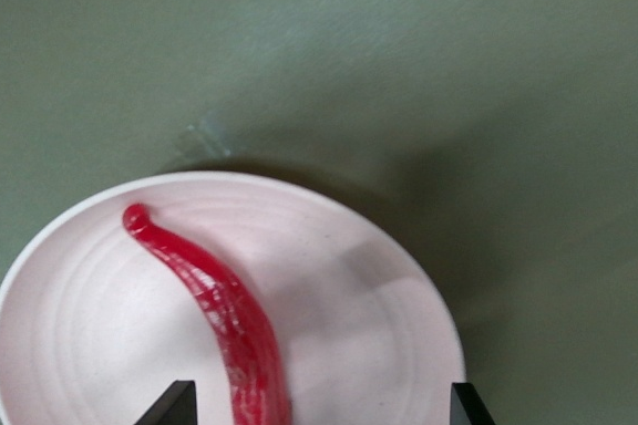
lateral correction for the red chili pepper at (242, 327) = Left
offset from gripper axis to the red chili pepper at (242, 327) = Left 3.4 cm, then up 2.2 cm
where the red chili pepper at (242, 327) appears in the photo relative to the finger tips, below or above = Above
